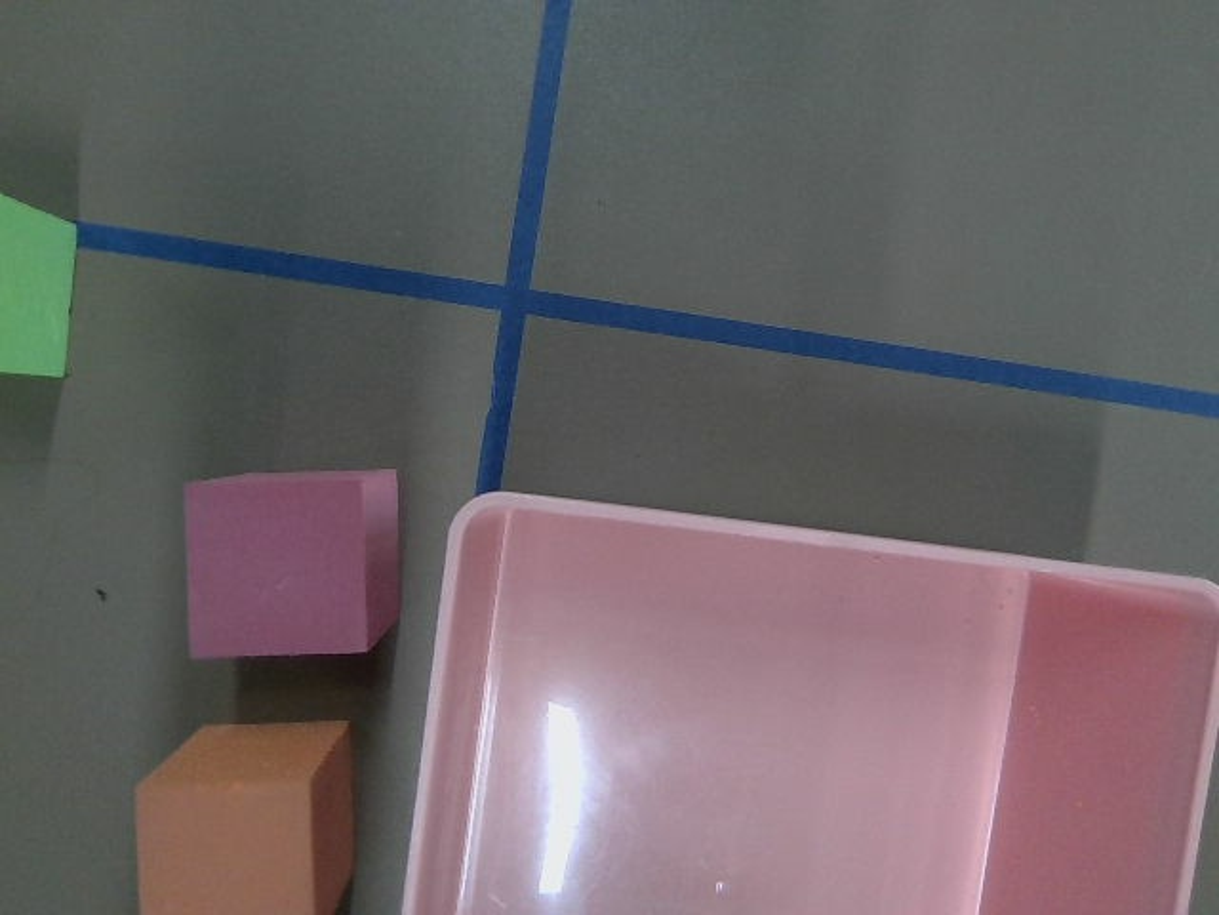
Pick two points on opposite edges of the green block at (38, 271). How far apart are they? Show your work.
Actual size ≈ 6.0 cm
Edge pixels: (38, 212), (38, 374)
Size in pixels = 374 - 212 = 162 px
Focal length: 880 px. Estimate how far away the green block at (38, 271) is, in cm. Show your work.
Depth = focal length · actual size / size in pixels = 880 · 6.0 / 162 = 32.6 cm
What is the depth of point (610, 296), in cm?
36.4
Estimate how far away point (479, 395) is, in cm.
36.3
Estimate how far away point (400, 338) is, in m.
0.360
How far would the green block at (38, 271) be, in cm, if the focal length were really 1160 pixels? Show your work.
Depth = focal length · actual size / size in pixels = 1160 · 6.0 / 162 = 43.0 cm
